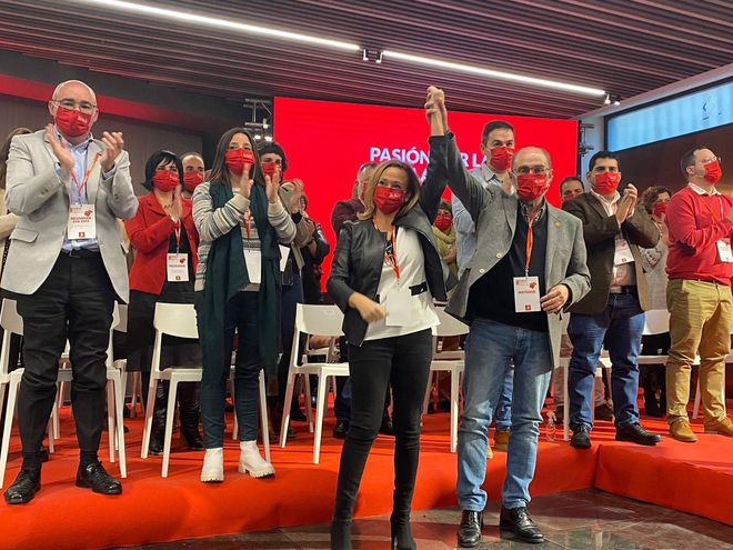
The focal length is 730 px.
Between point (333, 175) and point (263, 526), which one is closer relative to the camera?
point (263, 526)

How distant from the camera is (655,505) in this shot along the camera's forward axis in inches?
138

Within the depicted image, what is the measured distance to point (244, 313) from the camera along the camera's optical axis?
10.5 feet

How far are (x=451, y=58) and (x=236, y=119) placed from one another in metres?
2.62

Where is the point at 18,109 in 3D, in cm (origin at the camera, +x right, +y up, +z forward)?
(-348, 166, 749)

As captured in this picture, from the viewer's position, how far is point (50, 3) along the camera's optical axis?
571 centimetres

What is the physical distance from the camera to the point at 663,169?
7.63m

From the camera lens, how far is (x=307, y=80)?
7417 millimetres

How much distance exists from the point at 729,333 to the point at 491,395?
2.08 metres

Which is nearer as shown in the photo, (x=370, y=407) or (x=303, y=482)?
(x=370, y=407)

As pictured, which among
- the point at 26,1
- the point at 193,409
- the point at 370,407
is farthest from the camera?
the point at 26,1

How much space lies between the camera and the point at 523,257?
2.86 m

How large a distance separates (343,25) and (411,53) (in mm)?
834

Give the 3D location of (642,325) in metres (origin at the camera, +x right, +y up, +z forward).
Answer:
(1.51, -0.27, 3.94)

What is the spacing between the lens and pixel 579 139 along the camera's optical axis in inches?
331

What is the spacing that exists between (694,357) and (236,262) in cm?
259

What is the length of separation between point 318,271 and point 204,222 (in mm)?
1910

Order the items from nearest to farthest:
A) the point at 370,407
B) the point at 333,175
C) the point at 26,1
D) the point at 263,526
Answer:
the point at 370,407 → the point at 263,526 → the point at 26,1 → the point at 333,175

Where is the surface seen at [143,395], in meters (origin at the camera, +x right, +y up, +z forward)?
(-1.27, -0.68, 4.24)

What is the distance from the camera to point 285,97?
25.8 ft

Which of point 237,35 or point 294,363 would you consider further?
point 237,35

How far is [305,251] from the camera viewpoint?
459cm

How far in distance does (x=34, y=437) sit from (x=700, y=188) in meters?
3.57
